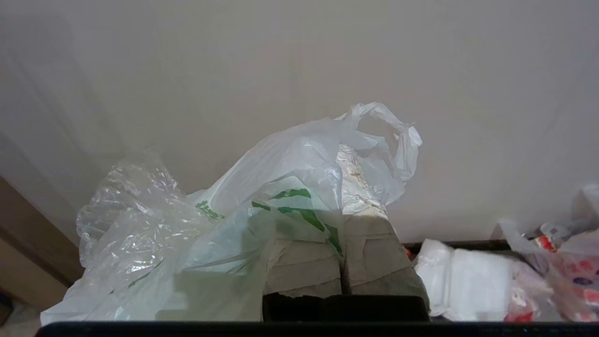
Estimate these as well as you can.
the point at (x=314, y=68) camera range: 545 mm.
the point at (x=534, y=315) camera range: 762 mm.
the point at (x=71, y=172) camera range: 723 mm.
